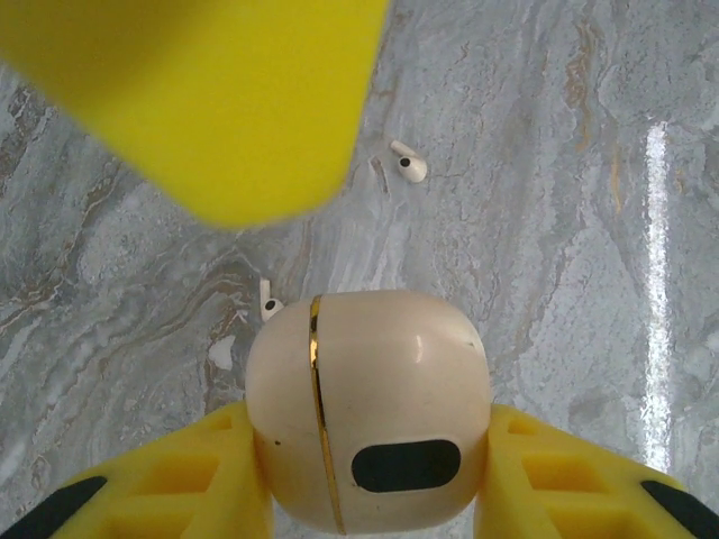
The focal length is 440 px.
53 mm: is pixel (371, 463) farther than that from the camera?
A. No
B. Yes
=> B
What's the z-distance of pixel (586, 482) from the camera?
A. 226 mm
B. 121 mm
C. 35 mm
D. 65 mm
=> D
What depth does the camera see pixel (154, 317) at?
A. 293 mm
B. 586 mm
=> A
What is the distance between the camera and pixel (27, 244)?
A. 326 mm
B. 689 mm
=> A
